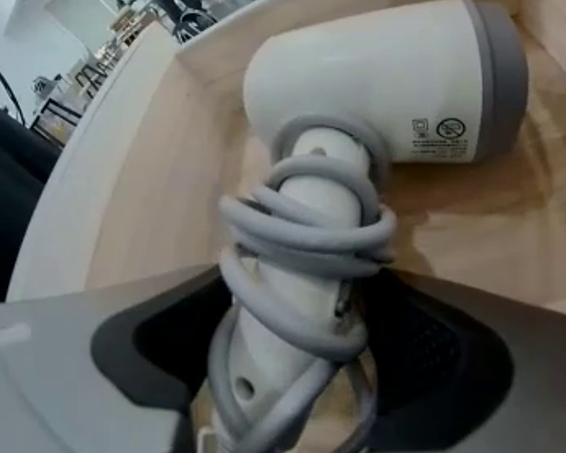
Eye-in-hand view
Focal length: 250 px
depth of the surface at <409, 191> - 0.128 m
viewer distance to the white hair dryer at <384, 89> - 0.079 m
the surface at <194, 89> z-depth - 0.172 m
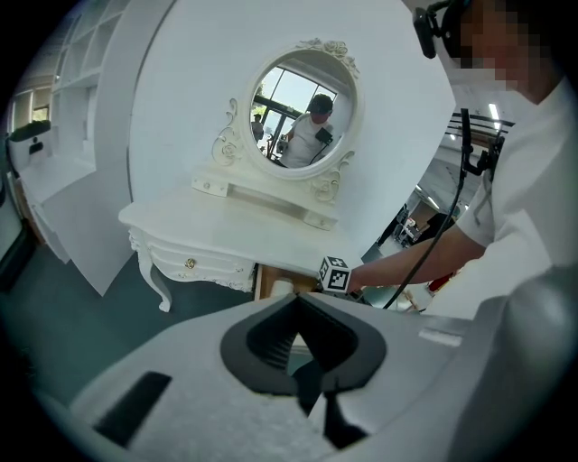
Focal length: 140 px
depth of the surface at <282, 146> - 0.612 m
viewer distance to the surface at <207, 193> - 0.552 m
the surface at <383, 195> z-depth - 0.794 m
